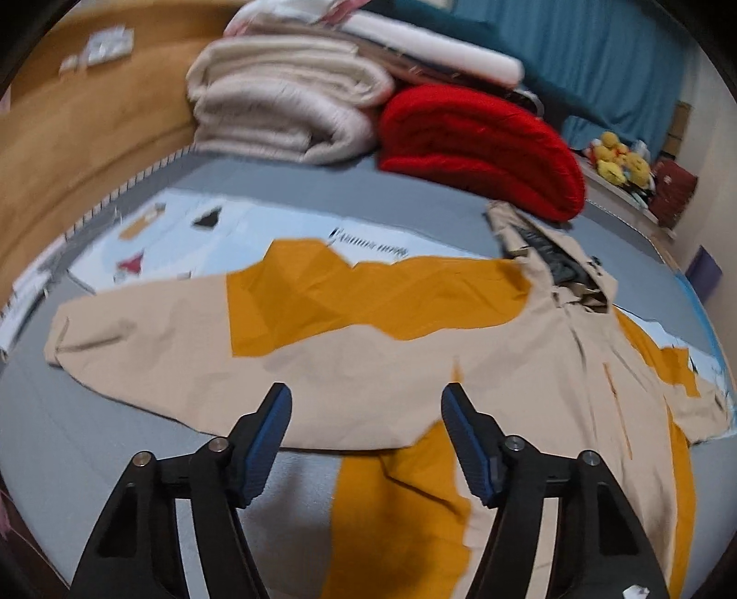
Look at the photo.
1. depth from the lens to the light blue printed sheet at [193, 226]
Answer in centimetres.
41.1
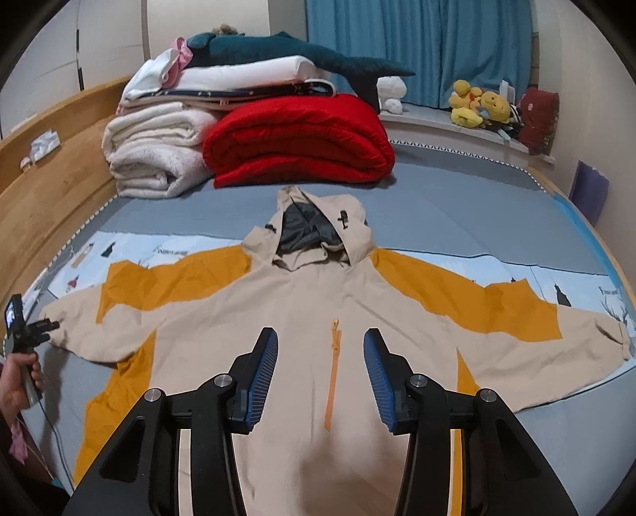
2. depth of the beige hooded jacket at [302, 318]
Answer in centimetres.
35.6
